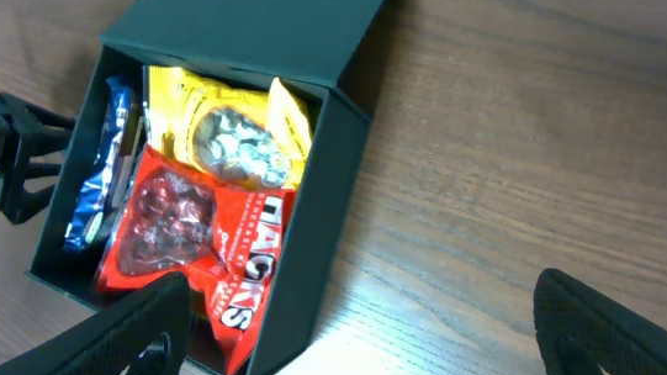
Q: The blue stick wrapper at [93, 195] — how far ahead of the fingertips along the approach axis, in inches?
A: For the fingertips to be even with the blue stick wrapper at [93, 195], the arm must advance 7.3 inches.
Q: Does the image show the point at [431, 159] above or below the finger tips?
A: The point at [431, 159] appears above the finger tips in the image.
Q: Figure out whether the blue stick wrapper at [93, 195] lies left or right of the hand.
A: Horizontally, the blue stick wrapper at [93, 195] is offset from the gripper to the left.
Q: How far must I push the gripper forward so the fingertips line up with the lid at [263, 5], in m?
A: Looking down the gripper's axis, the fingertips are behind the lid at [263, 5] by 0.240 meters.
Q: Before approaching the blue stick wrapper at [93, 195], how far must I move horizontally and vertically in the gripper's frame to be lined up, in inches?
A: To line the gripper up with the blue stick wrapper at [93, 195] in its own frame, it should move 7.8 inches left and 3.1 inches down.
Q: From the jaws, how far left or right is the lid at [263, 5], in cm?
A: Taken left-right from the claw, the lid at [263, 5] is located 7.0 centimeters left.
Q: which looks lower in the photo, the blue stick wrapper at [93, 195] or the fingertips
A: In the photo, the fingertips appear lower than the blue stick wrapper at [93, 195].
